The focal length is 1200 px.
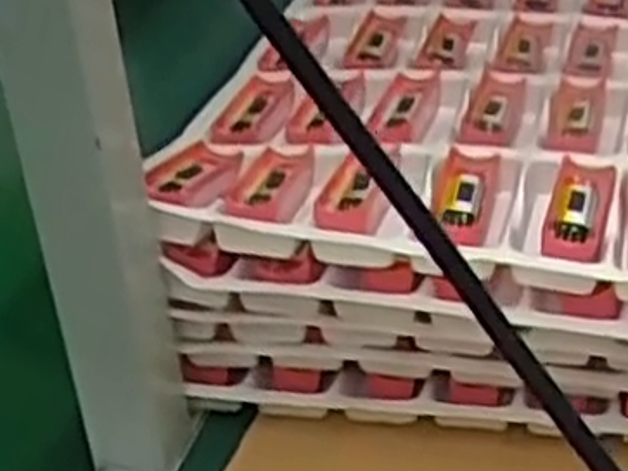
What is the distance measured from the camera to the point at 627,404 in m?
0.603

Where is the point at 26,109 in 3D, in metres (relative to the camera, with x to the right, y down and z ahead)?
(-0.125, -0.054, 0.541)

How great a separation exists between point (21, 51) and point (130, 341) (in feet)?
0.559

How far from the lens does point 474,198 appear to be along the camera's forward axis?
2.064ft

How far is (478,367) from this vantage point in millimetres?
611

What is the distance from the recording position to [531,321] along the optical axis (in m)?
0.557

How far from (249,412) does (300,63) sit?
446 mm

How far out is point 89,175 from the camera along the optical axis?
0.559 meters

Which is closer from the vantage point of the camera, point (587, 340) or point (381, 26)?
point (587, 340)

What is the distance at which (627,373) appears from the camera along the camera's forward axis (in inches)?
23.16

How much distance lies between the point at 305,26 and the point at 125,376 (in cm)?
35.9

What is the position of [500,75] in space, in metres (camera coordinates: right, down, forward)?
(0.118, -0.101, 0.758)

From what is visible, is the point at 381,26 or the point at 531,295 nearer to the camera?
the point at 531,295

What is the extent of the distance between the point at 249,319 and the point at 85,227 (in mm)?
97

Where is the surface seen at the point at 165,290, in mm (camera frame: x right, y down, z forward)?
(-76, 28, 623)

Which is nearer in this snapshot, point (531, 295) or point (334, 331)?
point (531, 295)

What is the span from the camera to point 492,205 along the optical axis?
64.4 cm

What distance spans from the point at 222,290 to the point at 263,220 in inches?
1.75

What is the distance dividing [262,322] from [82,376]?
96 mm

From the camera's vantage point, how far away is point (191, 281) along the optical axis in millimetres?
613

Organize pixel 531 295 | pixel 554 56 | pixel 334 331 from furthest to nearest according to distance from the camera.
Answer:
1. pixel 554 56
2. pixel 334 331
3. pixel 531 295

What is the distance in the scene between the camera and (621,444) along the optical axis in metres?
0.598

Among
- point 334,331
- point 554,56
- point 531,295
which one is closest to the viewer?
point 531,295
